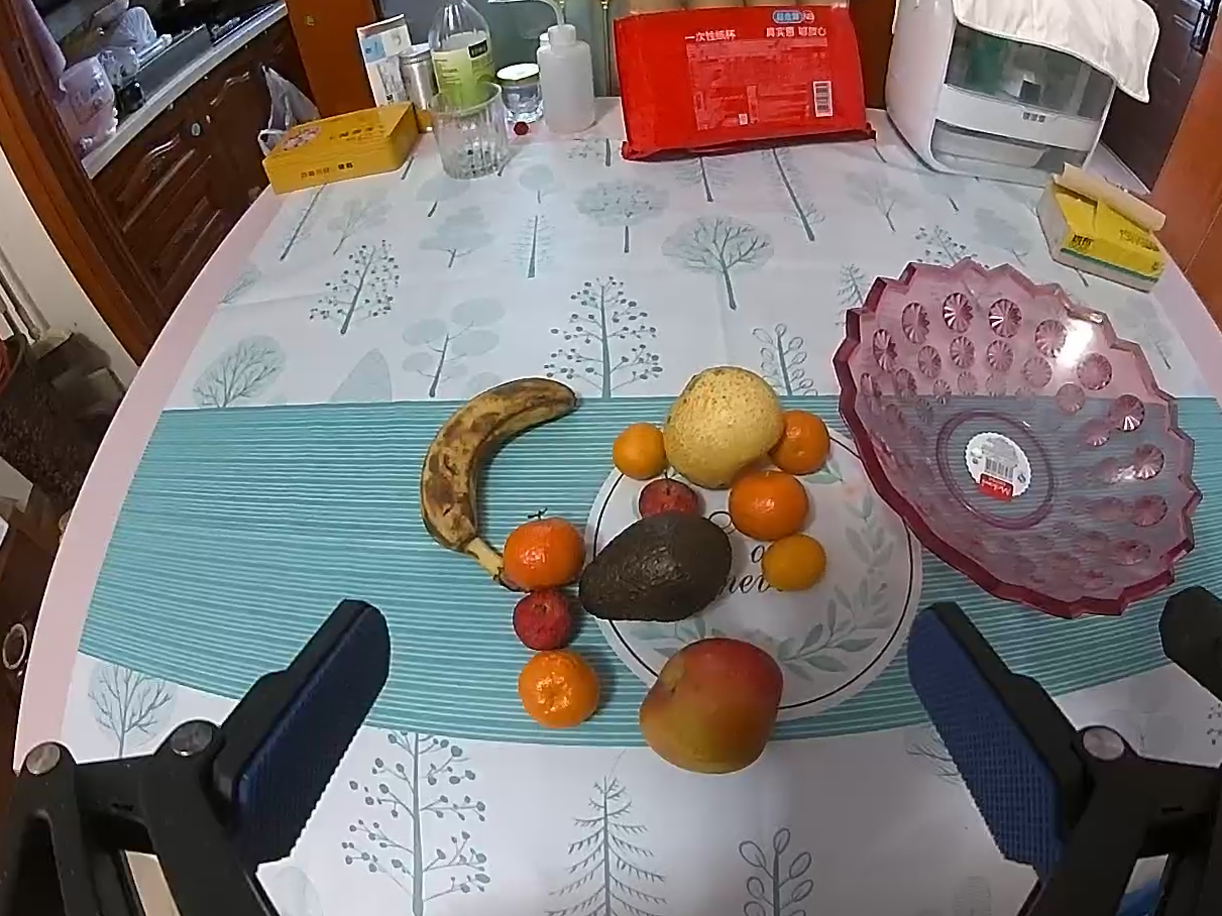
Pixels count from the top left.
- Which is the more distant of the teal runner and the white appliance?
- the white appliance
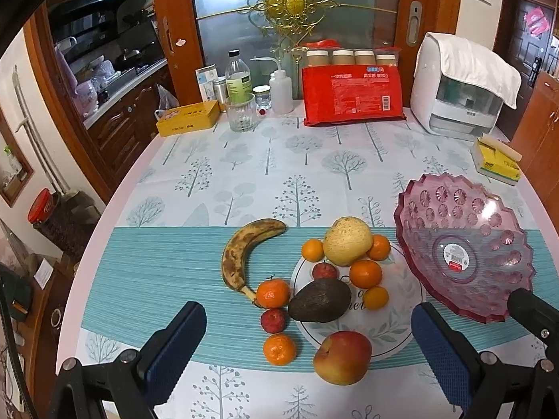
- Which is the more distant of the white appliance at (450, 107) and the dark avocado?
- the white appliance
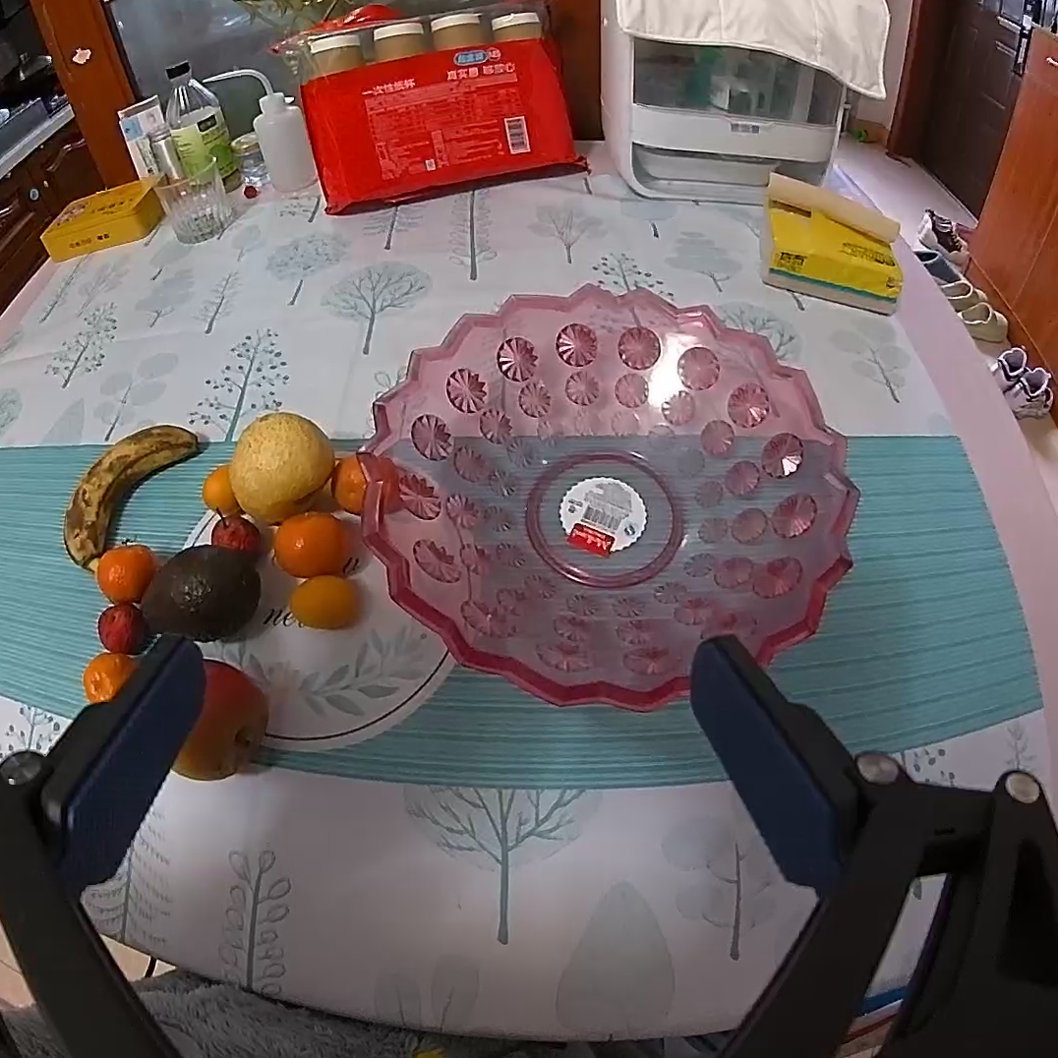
- Which is the more distant of the apple at (235, 710) and the pink bowl?
- the pink bowl
